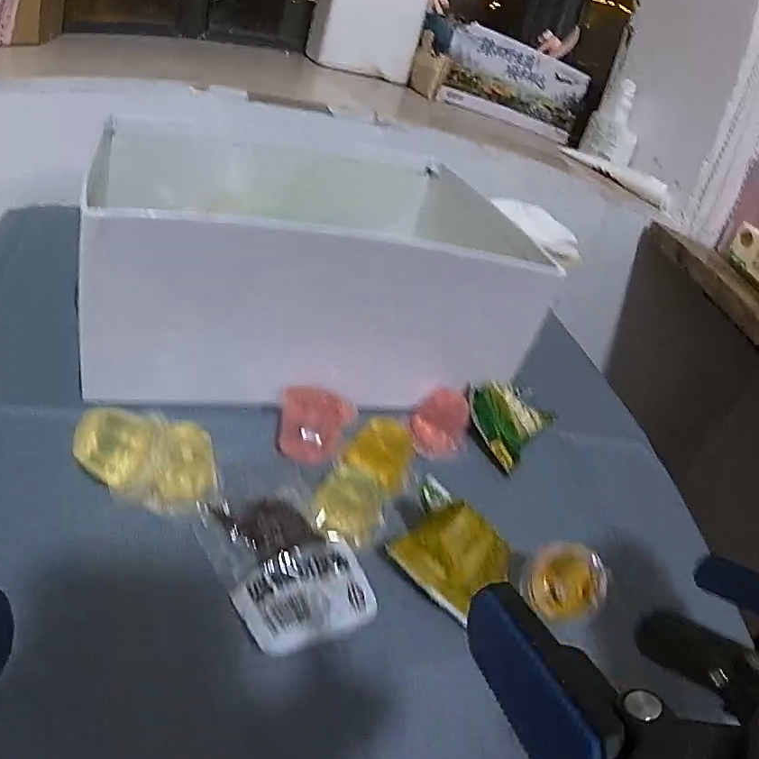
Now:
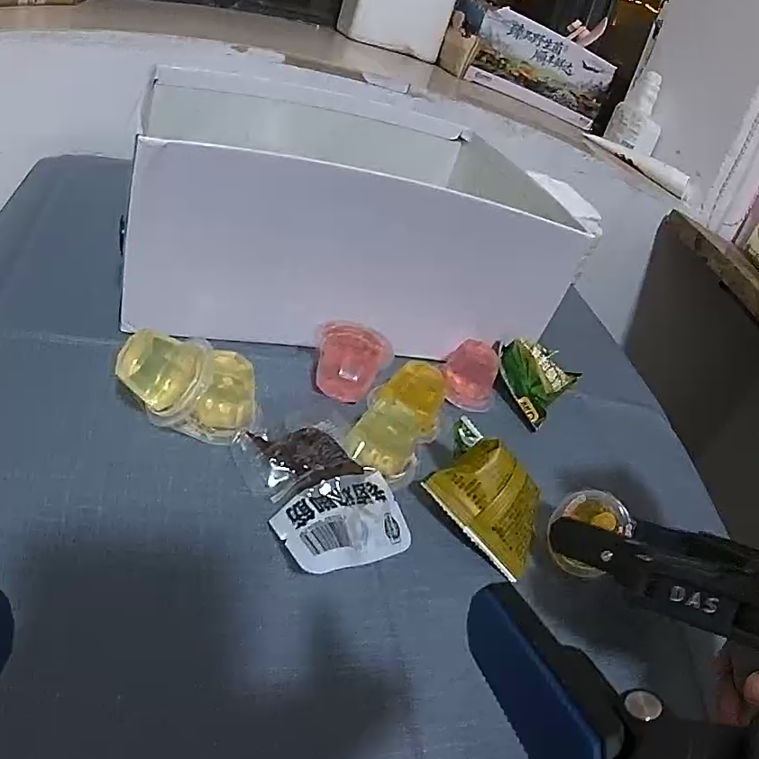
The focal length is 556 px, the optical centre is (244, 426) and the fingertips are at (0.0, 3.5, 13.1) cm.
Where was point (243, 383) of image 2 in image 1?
[203, 455]
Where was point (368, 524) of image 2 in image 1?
[330, 596]
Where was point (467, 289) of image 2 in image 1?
[434, 336]
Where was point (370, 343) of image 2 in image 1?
[333, 403]
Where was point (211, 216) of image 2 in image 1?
[162, 286]
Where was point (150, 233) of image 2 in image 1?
[105, 304]
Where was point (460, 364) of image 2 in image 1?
[430, 412]
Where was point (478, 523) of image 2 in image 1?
[445, 585]
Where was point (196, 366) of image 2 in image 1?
[152, 443]
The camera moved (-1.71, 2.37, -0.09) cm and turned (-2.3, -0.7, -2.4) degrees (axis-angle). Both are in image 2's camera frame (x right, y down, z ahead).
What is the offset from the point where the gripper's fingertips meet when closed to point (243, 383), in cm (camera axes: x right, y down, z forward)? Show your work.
Match in image 1: (203, 455)
Lens distortion: small
Corrected for the turn = (203, 455) rotated by (2.3, 0.7, 2.4) degrees = (209, 431)
Disparity in y = 431 - 383 = 48 px
Pixels from centre = 431 - 426 = 5 px
Depth = (focal length * move down - pixels from centre * move ahead) / disparity = (556 * 2.37 - 5 * (-0.09)) / 48 = (1317.72 - (-0.45)) / 48 = 1318.17 / 48 = 27.5 cm
Right of the camera = (x - centre x) * depth / focal length = (243 - 244) * 27.5 / 556 = 0.0 cm
Down from the camera = (y - centre y) * depth / focal length = (383 - 426) * 27.5 / 556 = -2.1 cm
From the fingertips = (right, down, depth) - fingertips = (0.0, -2.1, 27.5) - (0.0, 3.5, 13.1) = (0.0, -5.6, 14.4) cm
Between the fingers? no
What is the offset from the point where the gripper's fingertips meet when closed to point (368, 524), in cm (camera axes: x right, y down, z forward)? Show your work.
Match in image 1: (330, 596)
Lens distortion: too large to triangulate
Depth by eye ~ 24.2 cm
Right of the camera ~ 5.5 cm
Down from the camera ~ 4.4 cm
From the fingertips = (right, down, depth) - fingertips = (5.5, 4.4, 24.2) - (0.0, 3.5, 13.1) = (5.5, 0.9, 11.1) cm
Between the fingers? no
